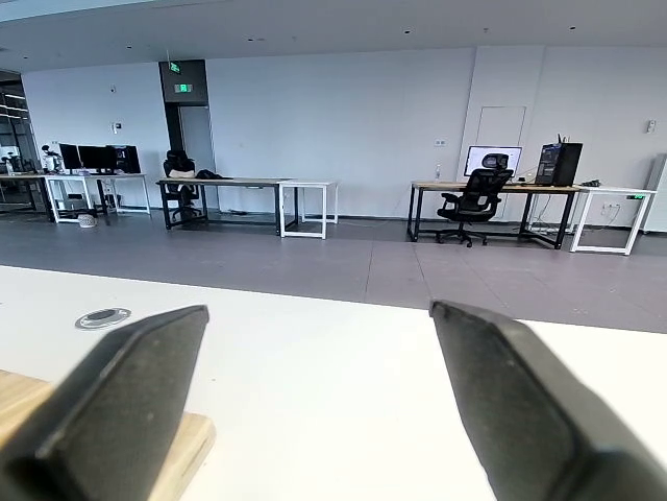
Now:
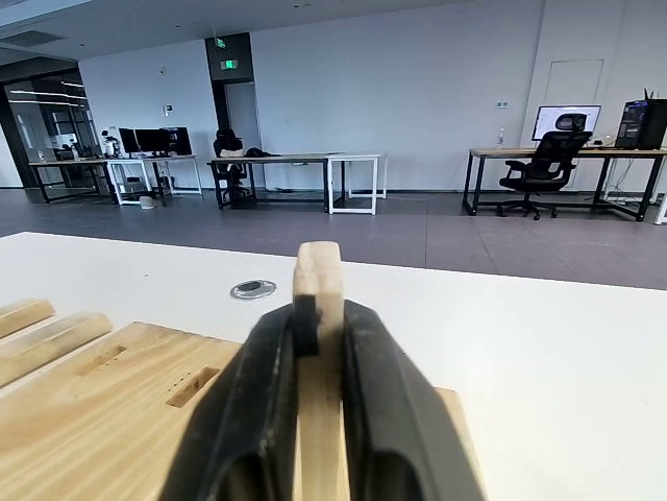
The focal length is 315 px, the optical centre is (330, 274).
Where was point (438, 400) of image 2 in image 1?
on the gripper
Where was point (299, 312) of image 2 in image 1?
on the gripper
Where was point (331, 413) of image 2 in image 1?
out of view
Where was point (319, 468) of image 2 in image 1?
out of view
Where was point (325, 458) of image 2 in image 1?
out of view
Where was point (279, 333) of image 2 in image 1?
on the gripper
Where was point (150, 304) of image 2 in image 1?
out of view
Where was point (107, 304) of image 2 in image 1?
out of view
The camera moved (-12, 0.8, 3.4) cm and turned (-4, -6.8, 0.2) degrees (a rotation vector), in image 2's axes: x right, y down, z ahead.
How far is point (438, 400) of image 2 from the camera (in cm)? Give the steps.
Same point in image 1: it moves with the camera, so can't triangulate
Depth by eye ~ 6.3 cm
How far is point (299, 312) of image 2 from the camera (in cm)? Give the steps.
Same point in image 1: it moves with the camera, so can't triangulate
Depth by eye ~ 8.1 cm
